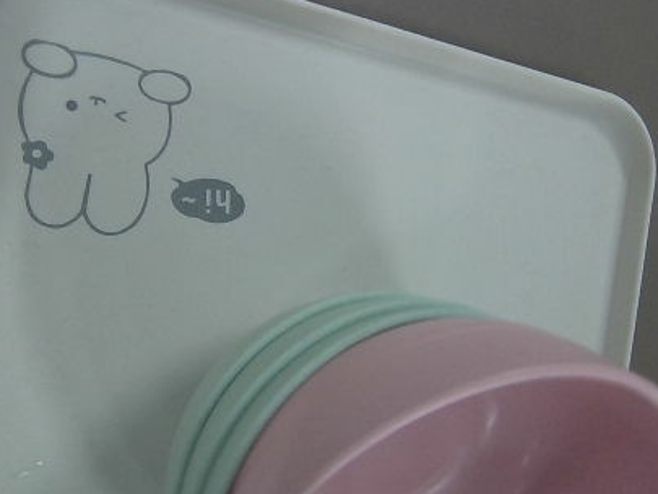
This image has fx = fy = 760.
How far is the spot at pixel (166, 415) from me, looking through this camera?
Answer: Approximately 27.5 cm.
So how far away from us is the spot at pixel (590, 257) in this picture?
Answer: Approximately 35.7 cm.
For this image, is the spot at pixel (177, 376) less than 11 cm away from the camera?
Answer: No.
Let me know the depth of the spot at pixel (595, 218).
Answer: Approximately 35.7 cm.
